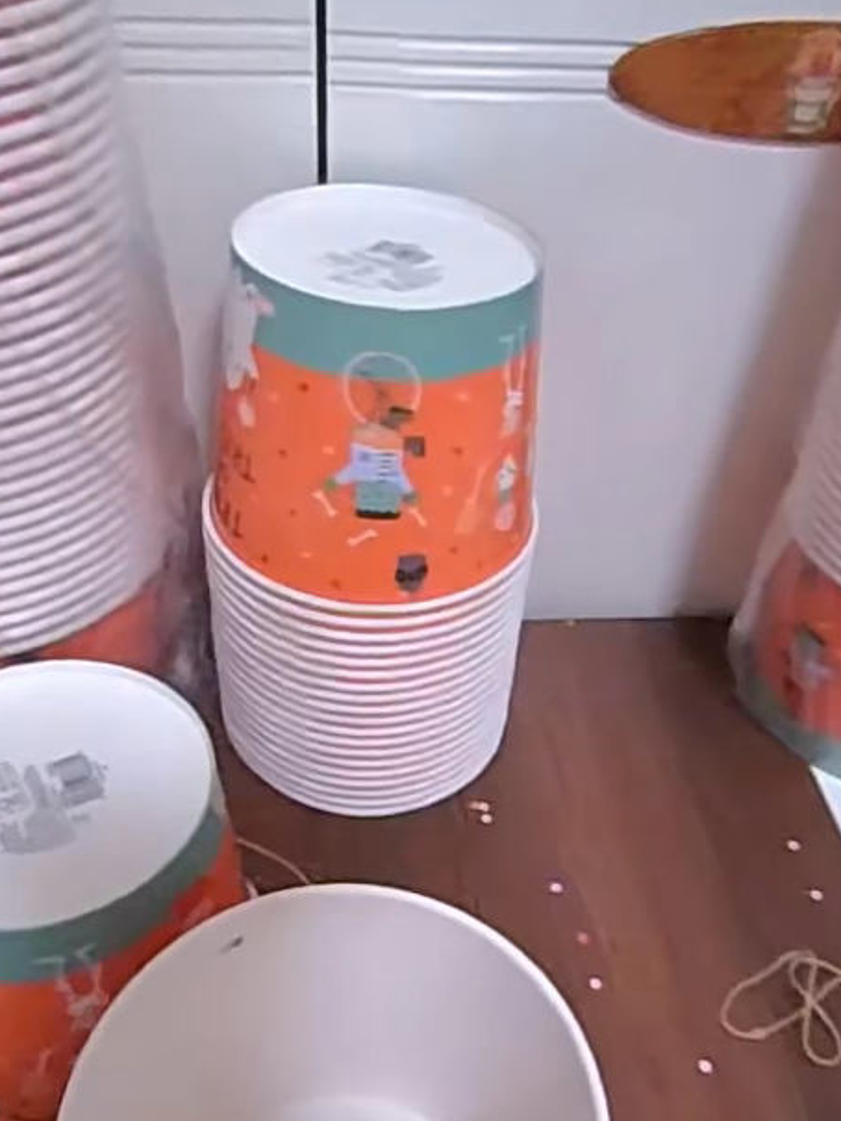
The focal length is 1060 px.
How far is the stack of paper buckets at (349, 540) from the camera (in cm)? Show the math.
Endpoints: (396, 187), (345, 818)
Real size ≈ 30.6 cm
Apparent size = √((396 - 345)² + (818 - 187)²) = 633 px
Distance from the camera = focal length × real size / apparent size = 1060 × 30.6 / 633 = 51.2 cm
